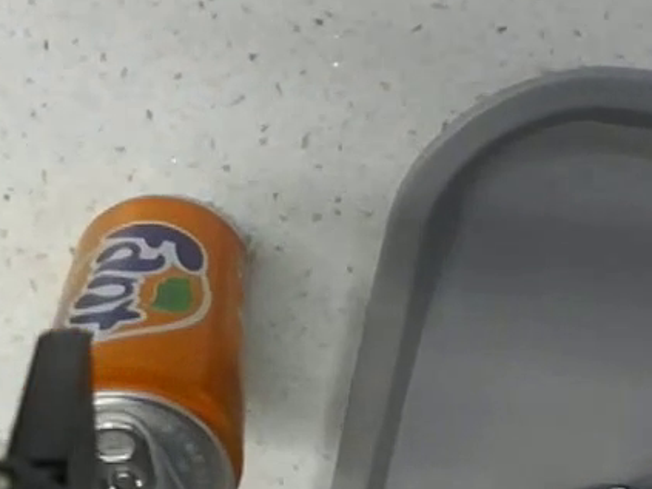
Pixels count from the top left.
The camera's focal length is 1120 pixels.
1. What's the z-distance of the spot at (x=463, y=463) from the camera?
15.6 inches
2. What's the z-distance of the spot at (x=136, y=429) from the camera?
10.4 inches
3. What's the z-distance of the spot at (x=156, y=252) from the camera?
12.3 inches
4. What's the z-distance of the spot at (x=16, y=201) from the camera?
13.7 inches
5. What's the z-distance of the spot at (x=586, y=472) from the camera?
15.7 inches
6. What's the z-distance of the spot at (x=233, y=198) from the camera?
13.7 inches
